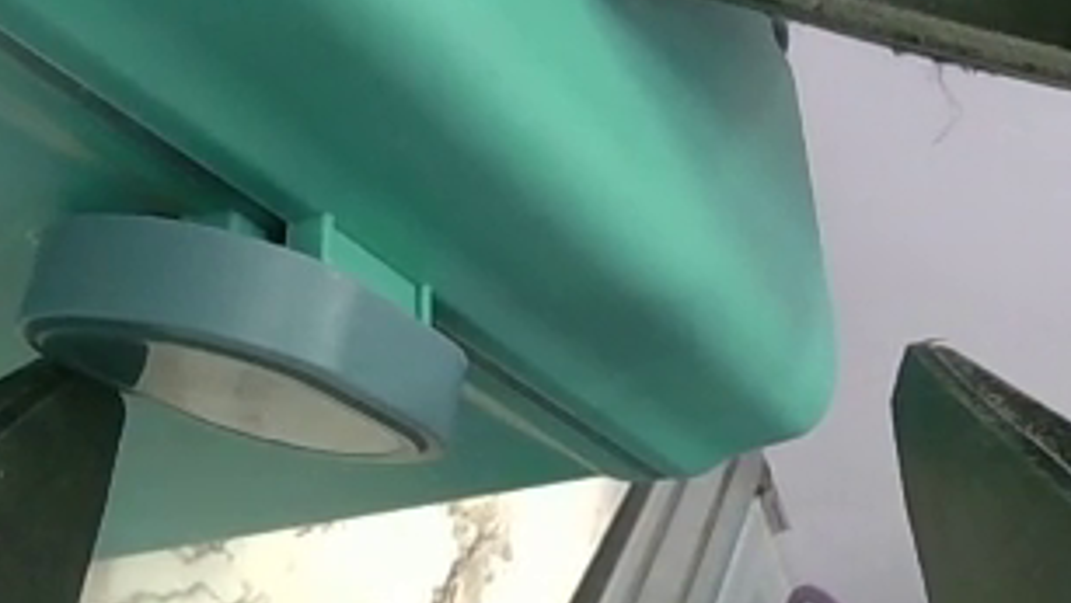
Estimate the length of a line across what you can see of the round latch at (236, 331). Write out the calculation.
Actual size: about 4.1 cm
Edges: (38, 252), (456, 419)
Size in pixels = sqrt((456 - 38)^2 + (419 - 252)^2) = 450 px
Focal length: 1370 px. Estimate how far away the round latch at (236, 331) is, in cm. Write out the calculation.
Depth = focal length * actual size / size in pixels = 1370 * 4.1 / 450 = 12.5 cm
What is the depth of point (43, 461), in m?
0.13
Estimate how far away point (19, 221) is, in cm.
13.2
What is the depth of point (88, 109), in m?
0.11
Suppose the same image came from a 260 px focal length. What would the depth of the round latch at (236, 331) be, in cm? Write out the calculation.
Depth = focal length * actual size / size in pixels = 260 * 4.1 / 450 = 2.4 cm
